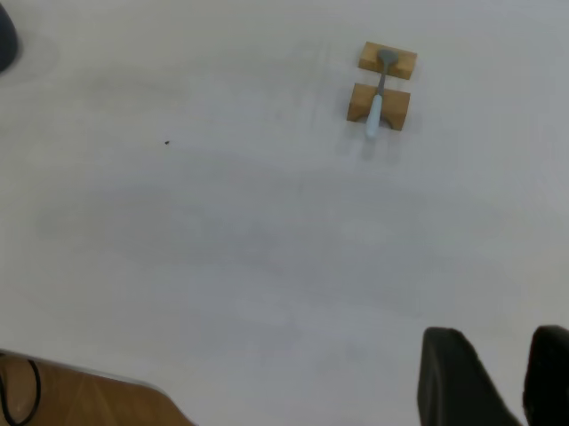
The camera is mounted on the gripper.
<question>whether point x=216, y=207 is farther from the viewer than point x=328, y=51
Return a boolean.</question>
<answer>false</answer>
<question>What distance is point x=376, y=398 from the camera at, in millimeters?</question>
<answer>449</answer>
<question>What's the depth to point x=545, y=339, in millimeters?</question>
<answer>123</answer>
<question>From the camera's point of view, is point x=408, y=40 or point x=536, y=203 farther away?</question>
<answer>point x=408, y=40</answer>
<question>Estimate the camera's range to point x=182, y=103. [millimeters]</question>
<answer>583</answer>
<question>How far is point x=536, y=203 located from point x=182, y=103, in millimeters?</question>
<answer>377</answer>
<question>Please determine how far apart point x=376, y=398 and point x=328, y=51 are. [millimeters]</question>
<answer>384</answer>
<question>how far apart point x=408, y=40 and point x=216, y=207
[millimeters]</question>
<answer>310</answer>
